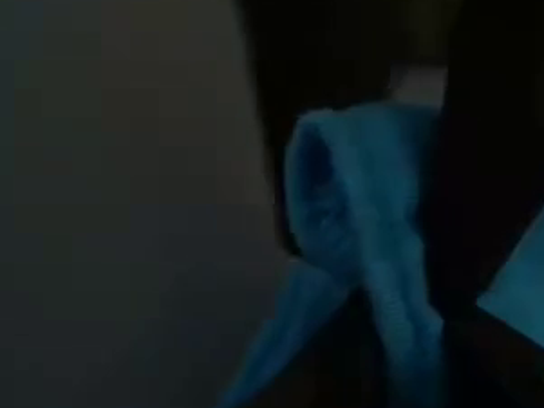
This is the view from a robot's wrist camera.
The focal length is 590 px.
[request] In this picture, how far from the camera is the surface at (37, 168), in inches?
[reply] 8 in.
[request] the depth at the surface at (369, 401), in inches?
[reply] 3 in.
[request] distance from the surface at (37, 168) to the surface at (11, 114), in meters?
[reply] 0.02 m.
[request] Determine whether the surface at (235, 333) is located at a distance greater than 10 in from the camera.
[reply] No.
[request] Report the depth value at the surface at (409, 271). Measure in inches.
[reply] 4 in.
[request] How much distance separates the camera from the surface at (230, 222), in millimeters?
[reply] 217 mm.
